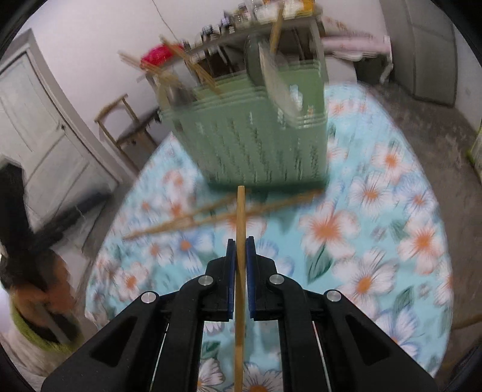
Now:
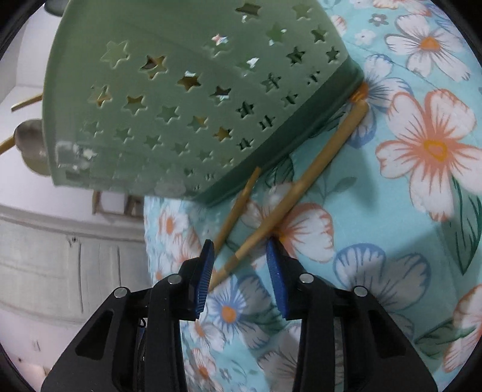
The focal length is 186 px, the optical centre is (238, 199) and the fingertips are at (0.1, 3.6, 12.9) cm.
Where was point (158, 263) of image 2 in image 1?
[150, 197]
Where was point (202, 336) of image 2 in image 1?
[153, 254]
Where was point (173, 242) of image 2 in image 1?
[174, 192]
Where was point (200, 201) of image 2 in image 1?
[208, 183]
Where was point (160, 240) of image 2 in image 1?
[163, 185]
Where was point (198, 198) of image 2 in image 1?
[212, 181]
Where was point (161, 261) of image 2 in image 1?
[155, 198]
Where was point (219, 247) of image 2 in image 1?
[204, 211]
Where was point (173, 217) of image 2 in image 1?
[184, 179]
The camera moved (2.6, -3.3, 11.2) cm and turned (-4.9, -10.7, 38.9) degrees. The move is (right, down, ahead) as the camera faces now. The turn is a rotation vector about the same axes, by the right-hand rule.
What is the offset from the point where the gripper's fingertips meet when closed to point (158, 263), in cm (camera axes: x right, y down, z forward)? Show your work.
In image 1: (150, 197)
Lens distortion: significant, but it mostly cancels in the depth
Without the rotation = (150, 197) rotated by (4.9, 10.7, -38.9) degrees = (199, 224)
Parallax in x = 199 - 158 = 41 px
Pixels from centre = 199 - 238 = -39 px
Depth = (focal length * move right - pixels from centre * move ahead) / parallax = (186 * 2.6 - (-39) * 11.2) / 41 = (483.6 - (-436.8)) / 41 = 920.4 / 41 = 22.4 cm
Right of the camera: about -10.9 cm
Down from the camera: about 8.7 cm
From the fingertips = (right, down, depth) - fingertips = (-10.9, 8.7, 22.4) - (0.1, 3.6, 12.9) = (-11.0, 5.1, 9.5) cm
Would closing now pinch that exact spot? no
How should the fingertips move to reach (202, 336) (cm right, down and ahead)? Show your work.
In image 1: (153, 254)
Lens distortion: too large to triangulate
Depth by eye: about 14.7 cm
Right of the camera: about -3.6 cm
Down from the camera: about 13.8 cm
From the fingertips = (right, down, depth) - fingertips = (-3.6, 13.8, 14.7) - (0.1, 3.6, 12.9) = (-3.7, 10.2, 1.8) cm
Would closing now pinch that exact spot? no
